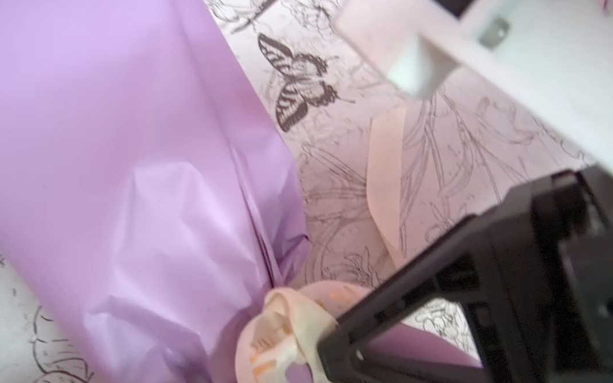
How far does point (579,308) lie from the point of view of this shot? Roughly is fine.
Around 6 centimeters
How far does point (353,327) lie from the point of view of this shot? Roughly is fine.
Around 13 centimeters
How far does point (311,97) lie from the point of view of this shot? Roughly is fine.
Around 29 centimeters
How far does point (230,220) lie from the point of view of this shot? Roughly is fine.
Around 16 centimeters
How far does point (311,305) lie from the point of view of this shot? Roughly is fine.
Around 14 centimeters
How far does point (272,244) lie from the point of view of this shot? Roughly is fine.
Around 18 centimeters
